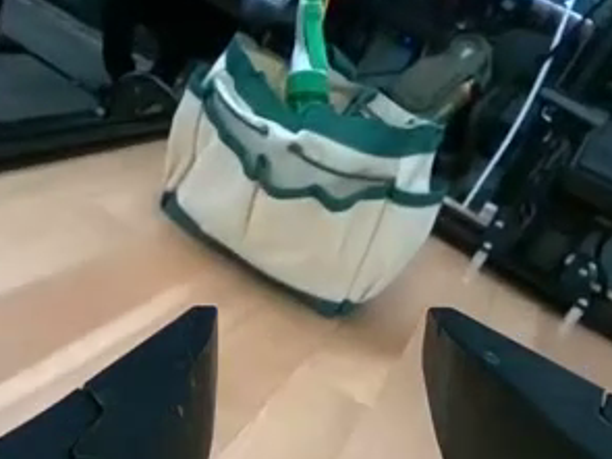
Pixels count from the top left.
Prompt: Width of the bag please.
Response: 18.9 centimeters

